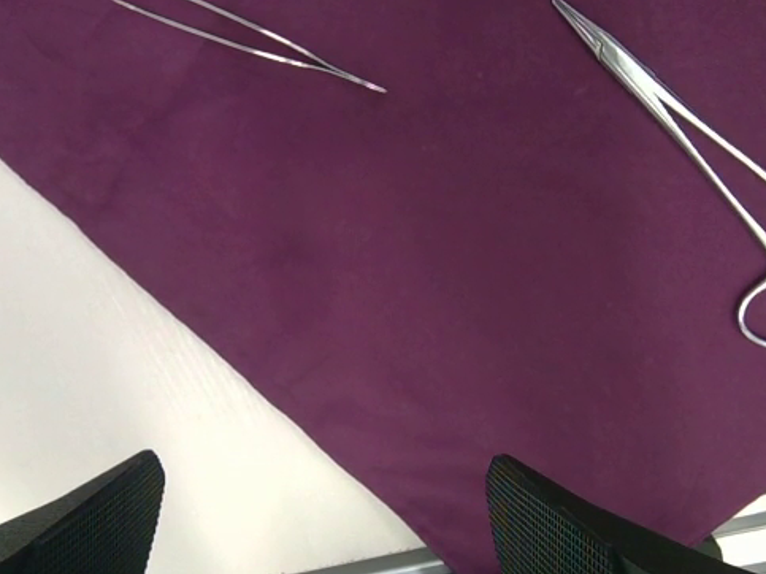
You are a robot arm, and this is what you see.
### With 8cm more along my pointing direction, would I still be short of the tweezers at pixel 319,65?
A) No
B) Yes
B)

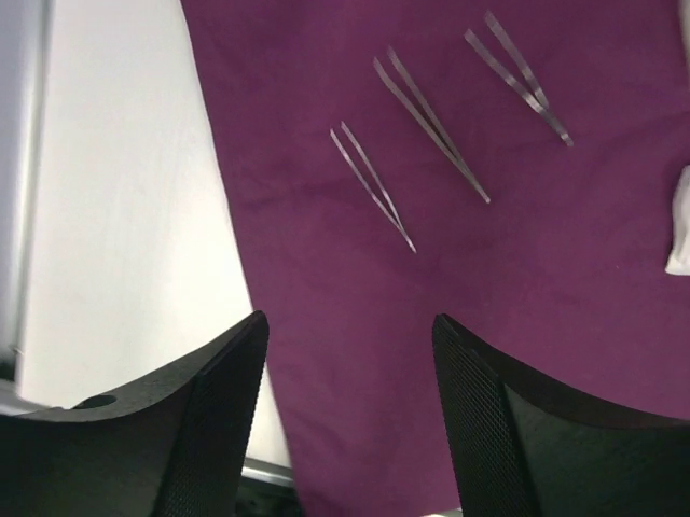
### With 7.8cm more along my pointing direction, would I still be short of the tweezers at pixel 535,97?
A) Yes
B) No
A)

